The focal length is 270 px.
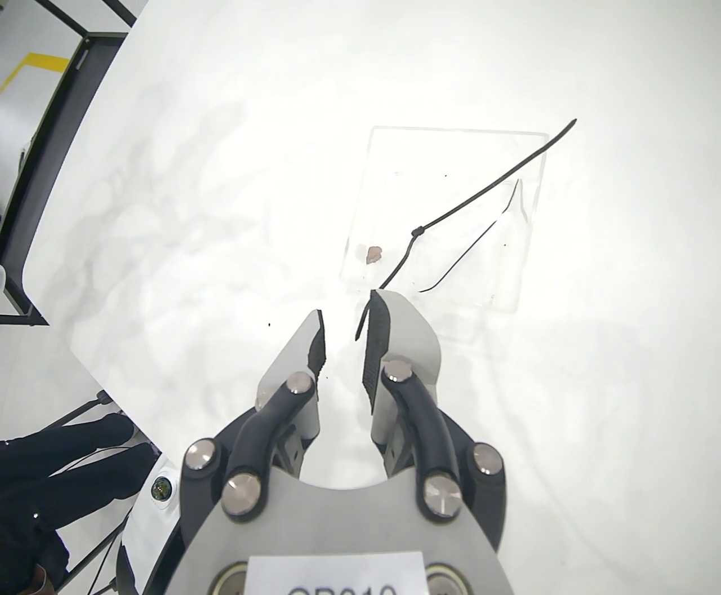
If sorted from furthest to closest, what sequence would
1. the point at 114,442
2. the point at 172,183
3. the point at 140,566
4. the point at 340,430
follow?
the point at 114,442 > the point at 140,566 > the point at 172,183 > the point at 340,430

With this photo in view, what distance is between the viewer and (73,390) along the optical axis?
100.4cm

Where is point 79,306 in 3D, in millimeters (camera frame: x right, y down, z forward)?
(-297, 10, 286)

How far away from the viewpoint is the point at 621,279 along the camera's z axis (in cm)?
15.6

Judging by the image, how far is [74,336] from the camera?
0.285m

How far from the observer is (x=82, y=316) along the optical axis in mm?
283

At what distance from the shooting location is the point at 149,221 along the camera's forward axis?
26.4 centimetres

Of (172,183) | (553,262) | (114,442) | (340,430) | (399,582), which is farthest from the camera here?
(114,442)

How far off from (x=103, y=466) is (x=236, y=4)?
1021 mm

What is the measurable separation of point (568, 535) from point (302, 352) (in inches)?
7.97

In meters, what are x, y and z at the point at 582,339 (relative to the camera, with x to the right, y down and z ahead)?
(0.141, 0.026, 0.159)

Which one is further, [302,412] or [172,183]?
[172,183]

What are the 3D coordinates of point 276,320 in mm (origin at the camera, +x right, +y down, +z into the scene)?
(-60, 20, 217)

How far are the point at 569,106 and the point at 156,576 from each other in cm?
89.5

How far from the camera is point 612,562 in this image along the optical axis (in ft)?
0.469

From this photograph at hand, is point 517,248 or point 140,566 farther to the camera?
point 140,566

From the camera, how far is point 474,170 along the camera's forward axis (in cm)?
18.4

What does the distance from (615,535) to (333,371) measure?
0.202 metres

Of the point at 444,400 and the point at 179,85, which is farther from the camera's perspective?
the point at 179,85

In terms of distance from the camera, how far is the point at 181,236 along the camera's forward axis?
251 millimetres

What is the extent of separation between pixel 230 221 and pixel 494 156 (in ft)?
0.702

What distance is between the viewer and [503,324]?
172 mm

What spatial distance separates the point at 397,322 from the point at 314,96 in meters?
0.223
